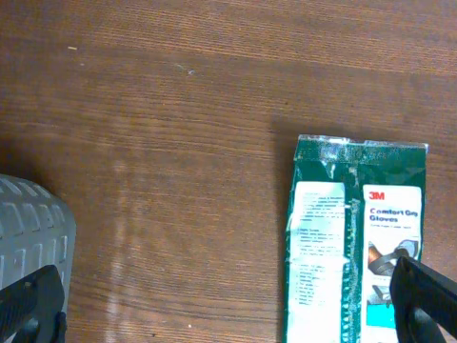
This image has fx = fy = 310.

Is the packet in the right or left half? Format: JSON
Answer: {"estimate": "right"}
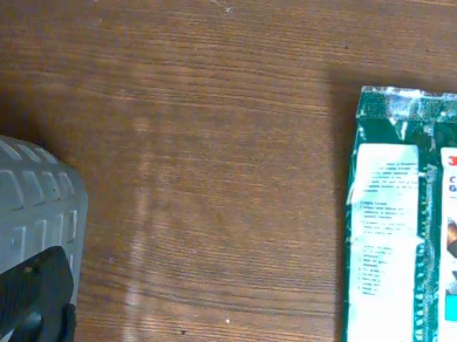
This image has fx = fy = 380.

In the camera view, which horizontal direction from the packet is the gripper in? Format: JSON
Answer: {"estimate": "left"}
